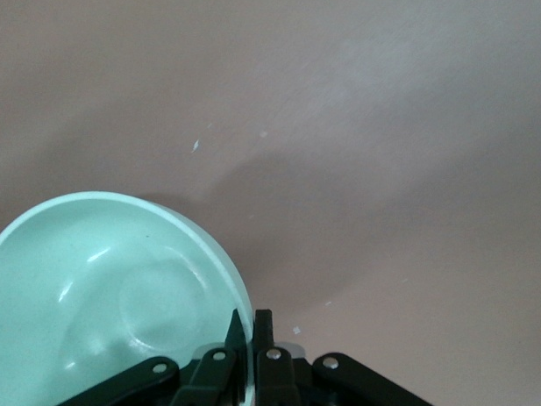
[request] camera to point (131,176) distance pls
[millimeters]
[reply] 299 mm
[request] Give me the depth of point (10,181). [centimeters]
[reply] 30.1 cm
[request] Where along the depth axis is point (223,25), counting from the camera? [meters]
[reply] 0.287 m
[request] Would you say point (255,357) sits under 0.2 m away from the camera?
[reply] Yes
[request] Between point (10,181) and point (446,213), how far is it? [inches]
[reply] 15.3 in
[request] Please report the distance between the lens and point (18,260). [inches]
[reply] 5.9 in
